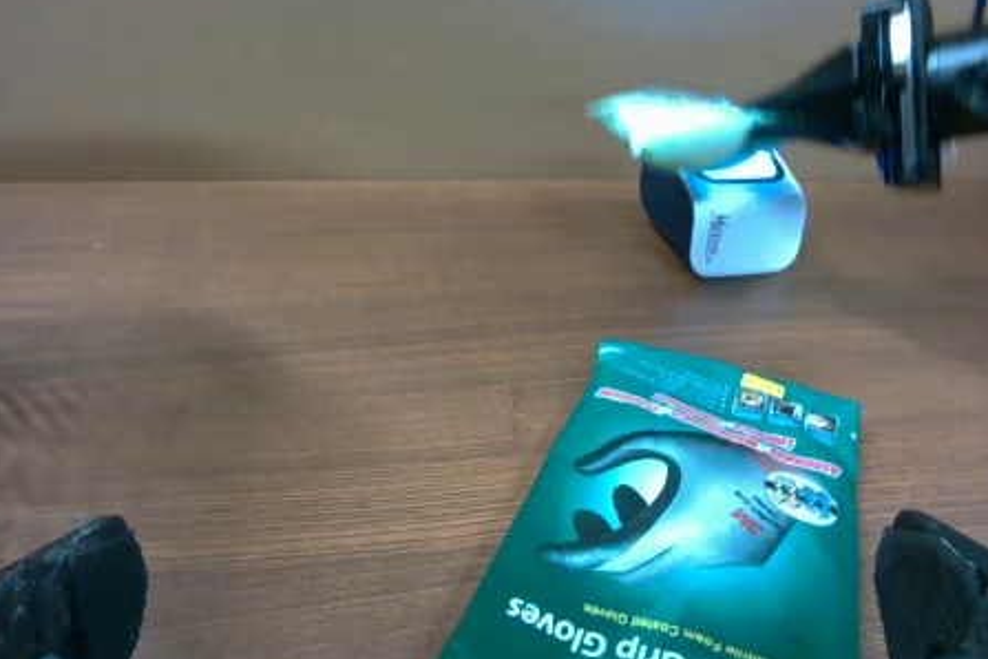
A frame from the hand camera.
[request] how far to strafe and how far to raise or lower to aim at the green glove pack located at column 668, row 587
Report lengths in cm. No need to be exact. Tell me briefly.
[reply] Go 6cm right and 13cm down.
[request] Please estimate how far the green glove pack lies ahead of the gripper tips along its pointing axis. Report lengths in cm. No need to be exact. Tell me briefly.
[reply] 12cm ahead.
